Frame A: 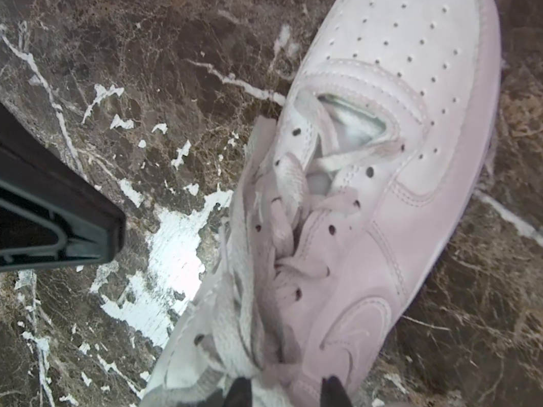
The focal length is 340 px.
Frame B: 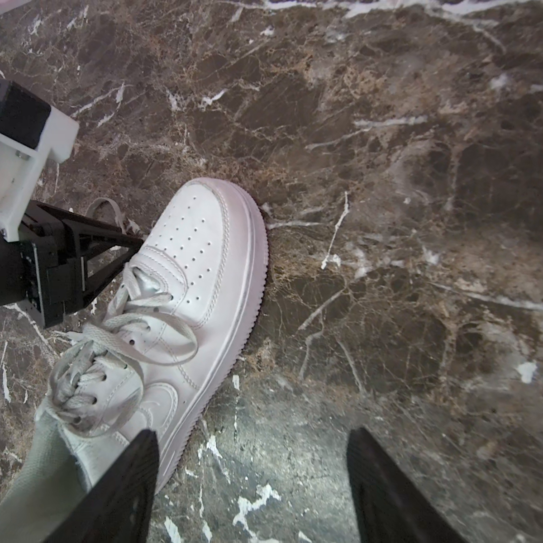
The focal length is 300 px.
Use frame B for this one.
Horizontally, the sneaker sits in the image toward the left.
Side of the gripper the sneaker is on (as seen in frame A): right
